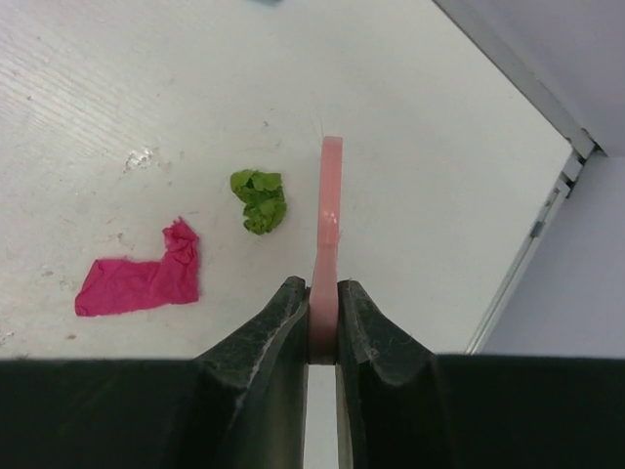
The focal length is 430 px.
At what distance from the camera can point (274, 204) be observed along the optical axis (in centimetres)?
30.3

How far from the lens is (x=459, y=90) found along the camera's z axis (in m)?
0.365

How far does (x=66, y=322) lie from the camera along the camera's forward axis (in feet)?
0.940

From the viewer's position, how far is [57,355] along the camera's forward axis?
0.943 feet

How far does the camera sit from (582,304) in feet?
1.272

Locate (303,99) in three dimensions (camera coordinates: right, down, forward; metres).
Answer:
(-0.007, -0.102, 0.320)

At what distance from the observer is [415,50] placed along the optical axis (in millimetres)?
346

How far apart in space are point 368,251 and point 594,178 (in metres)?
0.284

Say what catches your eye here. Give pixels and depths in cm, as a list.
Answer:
- magenta paper scrap (142, 278): 29.6 cm
- pink plastic brush (328, 195): 19.0 cm
- green paper scrap (259, 200): 30.3 cm

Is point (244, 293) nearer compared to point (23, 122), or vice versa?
point (23, 122)

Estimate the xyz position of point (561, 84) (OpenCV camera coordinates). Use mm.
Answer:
(235, -142, 387)

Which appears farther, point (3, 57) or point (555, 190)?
point (555, 190)

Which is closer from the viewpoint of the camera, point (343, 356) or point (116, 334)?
point (343, 356)

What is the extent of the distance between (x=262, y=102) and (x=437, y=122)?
15.4 cm

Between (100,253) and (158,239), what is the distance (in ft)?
0.124

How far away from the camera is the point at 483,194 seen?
39.0cm

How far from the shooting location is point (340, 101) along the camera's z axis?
329mm

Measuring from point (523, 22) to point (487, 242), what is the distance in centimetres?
19.4
